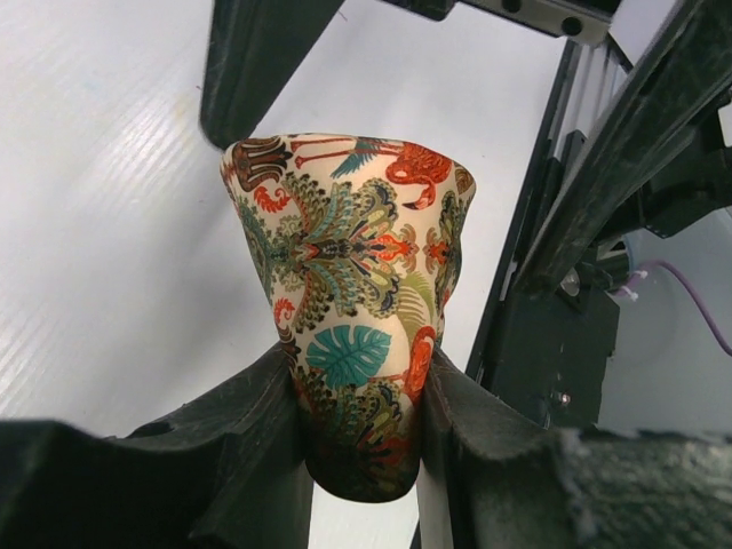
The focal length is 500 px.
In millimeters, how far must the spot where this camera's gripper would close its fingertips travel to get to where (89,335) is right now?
143

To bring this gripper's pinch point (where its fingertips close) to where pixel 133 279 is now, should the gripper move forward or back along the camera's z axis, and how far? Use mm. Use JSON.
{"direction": "forward", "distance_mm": 89}

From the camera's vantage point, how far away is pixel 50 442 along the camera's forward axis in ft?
0.110

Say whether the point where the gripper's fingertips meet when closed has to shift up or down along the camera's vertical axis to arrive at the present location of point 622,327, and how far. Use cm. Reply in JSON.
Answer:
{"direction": "down", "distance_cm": 3.5}

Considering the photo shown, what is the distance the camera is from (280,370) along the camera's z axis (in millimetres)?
104

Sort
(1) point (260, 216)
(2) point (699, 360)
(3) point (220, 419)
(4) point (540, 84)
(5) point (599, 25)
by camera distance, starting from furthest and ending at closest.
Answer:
(2) point (699, 360)
(4) point (540, 84)
(5) point (599, 25)
(1) point (260, 216)
(3) point (220, 419)

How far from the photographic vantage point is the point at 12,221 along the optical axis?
0.216 metres

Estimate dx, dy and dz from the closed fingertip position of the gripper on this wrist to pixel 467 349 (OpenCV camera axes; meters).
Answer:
(0.073, 0.036, 0.205)

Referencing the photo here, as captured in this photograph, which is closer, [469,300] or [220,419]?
[220,419]

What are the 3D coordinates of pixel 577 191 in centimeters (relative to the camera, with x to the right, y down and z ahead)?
(4.8, -1.9, 11.2)

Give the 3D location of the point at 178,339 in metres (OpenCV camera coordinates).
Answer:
(-0.091, 0.032, 0.244)

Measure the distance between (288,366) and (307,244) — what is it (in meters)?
0.027

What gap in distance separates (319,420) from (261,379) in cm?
2.3

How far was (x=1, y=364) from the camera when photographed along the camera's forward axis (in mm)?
202

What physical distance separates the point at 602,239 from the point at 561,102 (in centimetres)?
16.4

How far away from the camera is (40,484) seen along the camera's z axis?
32 millimetres

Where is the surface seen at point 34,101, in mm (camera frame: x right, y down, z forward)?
(-154, -80, 233)

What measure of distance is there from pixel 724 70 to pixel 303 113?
259mm

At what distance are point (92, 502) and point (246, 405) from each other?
54 millimetres

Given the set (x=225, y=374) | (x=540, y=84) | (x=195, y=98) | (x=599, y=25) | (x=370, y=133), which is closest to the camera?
(x=599, y=25)

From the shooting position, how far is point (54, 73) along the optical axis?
0.241m

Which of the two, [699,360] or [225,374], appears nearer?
[225,374]

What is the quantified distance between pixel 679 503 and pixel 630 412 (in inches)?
19.57

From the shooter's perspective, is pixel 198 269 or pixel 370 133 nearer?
pixel 198 269

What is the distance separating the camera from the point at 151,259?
0.805ft

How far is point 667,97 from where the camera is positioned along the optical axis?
0.330 feet

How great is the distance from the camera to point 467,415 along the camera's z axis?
0.081m
